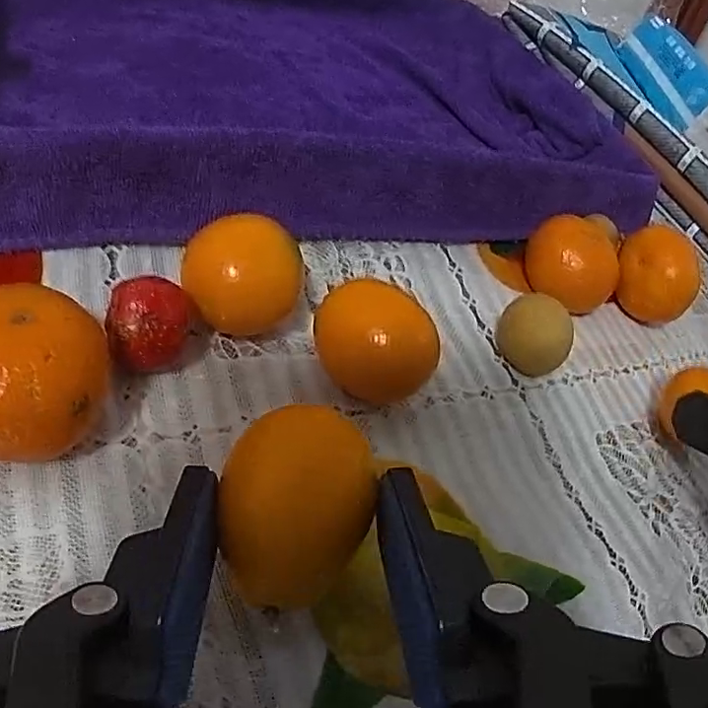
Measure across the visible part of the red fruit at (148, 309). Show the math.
True size ≈ 2.4 cm
Edge pixels: (140, 276), (163, 370)
Size in pixels = √((163 − 140)² + (370 − 276)²) = 97 px
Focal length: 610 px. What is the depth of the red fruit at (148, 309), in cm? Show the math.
Distance = focal length × true size / size in pixels = 610 × 2.4 / 97 = 15.1 cm
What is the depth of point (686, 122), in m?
0.351
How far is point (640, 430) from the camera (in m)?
0.198
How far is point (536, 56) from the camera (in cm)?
33.7
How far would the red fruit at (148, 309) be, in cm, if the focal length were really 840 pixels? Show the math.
Distance = focal length × true size / size in pixels = 840 × 2.4 / 97 = 20.8 cm
